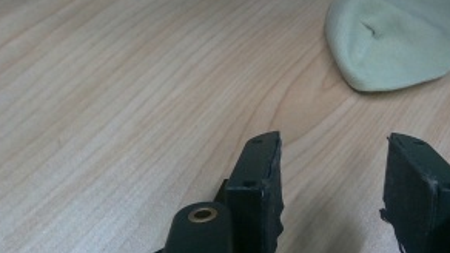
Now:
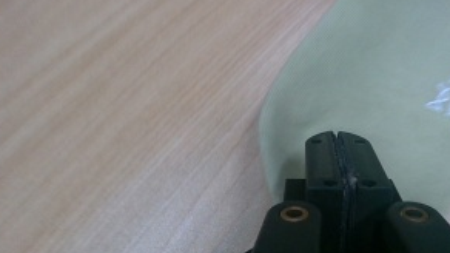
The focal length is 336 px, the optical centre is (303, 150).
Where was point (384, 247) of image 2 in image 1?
on the gripper
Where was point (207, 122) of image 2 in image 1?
out of view
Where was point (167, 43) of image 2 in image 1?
out of view
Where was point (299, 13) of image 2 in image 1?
out of view
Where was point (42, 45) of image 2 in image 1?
out of view
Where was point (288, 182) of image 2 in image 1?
on the gripper
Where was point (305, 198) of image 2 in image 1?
on the gripper
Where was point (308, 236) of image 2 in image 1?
on the gripper
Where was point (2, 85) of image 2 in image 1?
out of view
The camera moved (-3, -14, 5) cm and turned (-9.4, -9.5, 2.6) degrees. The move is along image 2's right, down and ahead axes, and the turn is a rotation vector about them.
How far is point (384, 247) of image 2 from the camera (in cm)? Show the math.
In image 1: it moves with the camera, so can't triangulate
Depth ≈ 7.6 cm
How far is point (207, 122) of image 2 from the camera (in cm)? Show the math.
In image 1: out of view, so can't triangulate
Depth ≈ 13.0 cm
